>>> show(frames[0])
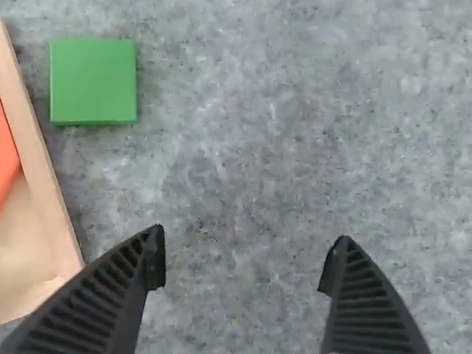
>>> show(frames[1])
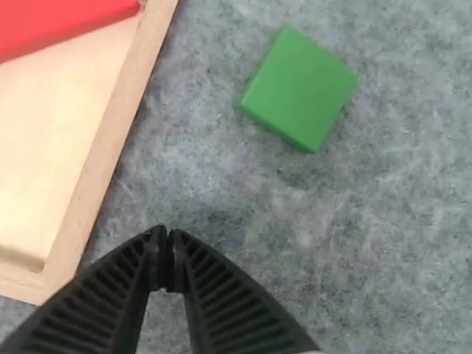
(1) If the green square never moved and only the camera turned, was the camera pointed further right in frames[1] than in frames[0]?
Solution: no
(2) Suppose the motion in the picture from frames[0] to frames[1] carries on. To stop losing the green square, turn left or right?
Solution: right
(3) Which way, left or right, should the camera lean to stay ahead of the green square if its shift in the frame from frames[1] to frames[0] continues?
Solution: left
